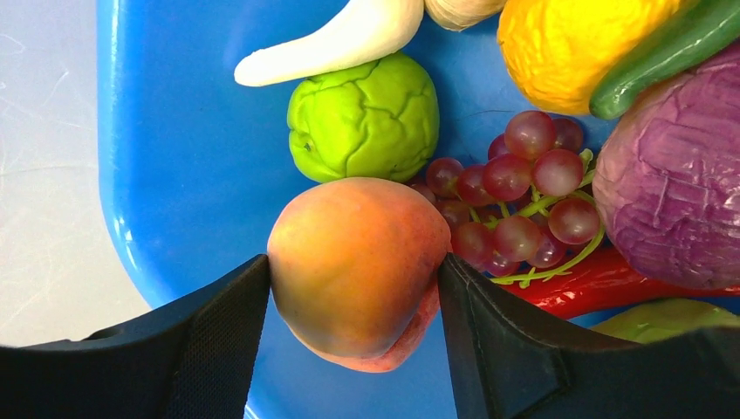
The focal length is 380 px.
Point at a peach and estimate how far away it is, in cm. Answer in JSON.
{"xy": [358, 243], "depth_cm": 12.0}
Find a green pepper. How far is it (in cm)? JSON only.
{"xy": [700, 30], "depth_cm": 8.9}
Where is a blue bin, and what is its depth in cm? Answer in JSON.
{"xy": [202, 179], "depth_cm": 17.4}
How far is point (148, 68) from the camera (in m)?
0.129
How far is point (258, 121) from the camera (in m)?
0.173
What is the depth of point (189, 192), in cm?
17.3
